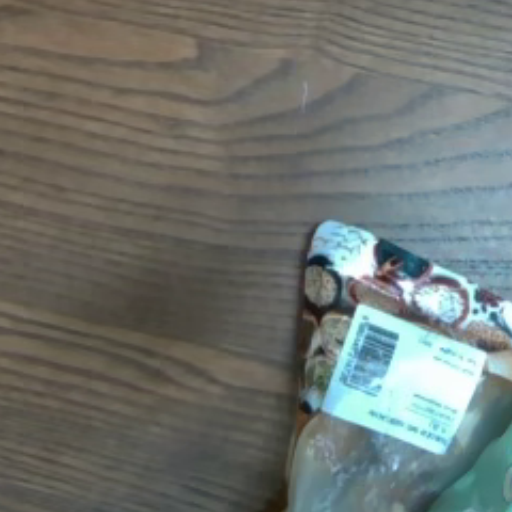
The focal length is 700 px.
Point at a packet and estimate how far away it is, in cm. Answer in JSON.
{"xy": [464, 491], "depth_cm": 23.1}
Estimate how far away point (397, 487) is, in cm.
23.5
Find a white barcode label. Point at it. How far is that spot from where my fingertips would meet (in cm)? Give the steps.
Where the fingertips would meet: pixel (293, 470), depth ≈ 9.5 cm
White barcode label: pixel (408, 372), depth ≈ 24.0 cm
Forward = object depth − fingertip depth = 24.0 − 9.5 = 14.5 cm
Right of the fingertips ≈ 3.8 cm
Down from the fingertips ≈ 1.7 cm
Straight-line distance = √(forward² + right² + down²) = √(14.5² + 3.8² + 1.7²) = 15.1 cm
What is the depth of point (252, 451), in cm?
27.3
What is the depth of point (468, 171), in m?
0.276
